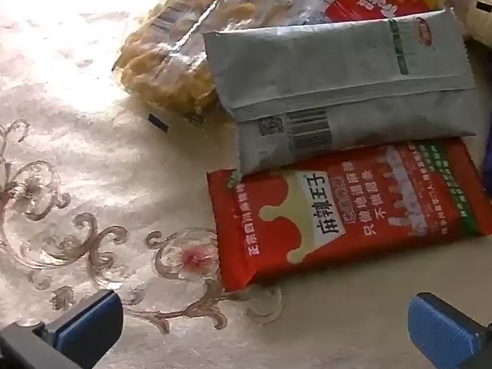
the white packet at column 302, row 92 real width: 6.0 centimetres.
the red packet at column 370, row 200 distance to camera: 19.7 centimetres.
